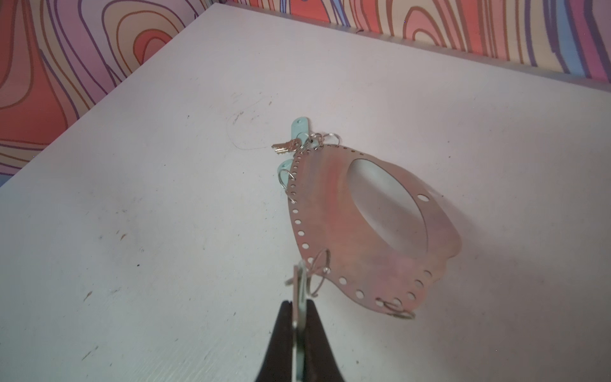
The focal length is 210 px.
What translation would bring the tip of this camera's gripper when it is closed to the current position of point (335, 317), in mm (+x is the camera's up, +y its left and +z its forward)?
(-47, -36, 80)

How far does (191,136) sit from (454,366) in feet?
1.178

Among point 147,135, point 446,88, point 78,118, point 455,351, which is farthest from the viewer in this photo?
point 78,118

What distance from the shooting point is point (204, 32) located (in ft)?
1.448

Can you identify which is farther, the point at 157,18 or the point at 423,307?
the point at 157,18

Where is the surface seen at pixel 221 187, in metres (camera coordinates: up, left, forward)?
(0.004, 0.087, 0.259)

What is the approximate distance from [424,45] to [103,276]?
49.3cm

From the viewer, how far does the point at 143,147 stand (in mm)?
326

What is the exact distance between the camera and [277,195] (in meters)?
0.236

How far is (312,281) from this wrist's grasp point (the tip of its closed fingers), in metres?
0.103

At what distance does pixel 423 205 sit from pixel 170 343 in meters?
0.260

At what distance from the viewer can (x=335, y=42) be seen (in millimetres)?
329

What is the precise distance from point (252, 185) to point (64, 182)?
12.70 inches

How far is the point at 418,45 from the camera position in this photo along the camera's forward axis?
0.302 metres

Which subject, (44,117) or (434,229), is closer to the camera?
(434,229)

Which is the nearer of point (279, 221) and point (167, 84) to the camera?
point (279, 221)

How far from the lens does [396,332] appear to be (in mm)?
161

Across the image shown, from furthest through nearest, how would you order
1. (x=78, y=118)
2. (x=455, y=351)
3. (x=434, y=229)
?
(x=78, y=118) → (x=434, y=229) → (x=455, y=351)

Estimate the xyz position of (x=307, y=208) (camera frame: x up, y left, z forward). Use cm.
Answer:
(-1.7, -1.4, 21.6)

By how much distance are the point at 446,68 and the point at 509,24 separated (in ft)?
0.232

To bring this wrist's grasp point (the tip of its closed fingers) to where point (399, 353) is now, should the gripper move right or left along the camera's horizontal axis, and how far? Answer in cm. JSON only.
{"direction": "right", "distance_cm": 7.9}

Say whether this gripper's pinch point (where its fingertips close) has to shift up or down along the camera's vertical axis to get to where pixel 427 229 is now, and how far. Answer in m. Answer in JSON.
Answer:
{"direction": "up", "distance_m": 0.019}

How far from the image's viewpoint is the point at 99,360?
20.3 cm

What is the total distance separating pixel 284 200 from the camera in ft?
0.760

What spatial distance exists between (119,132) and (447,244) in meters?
0.476

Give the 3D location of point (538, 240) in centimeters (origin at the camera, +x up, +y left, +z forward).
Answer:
(-3.6, -19.1, 16.6)

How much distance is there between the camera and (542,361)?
138mm
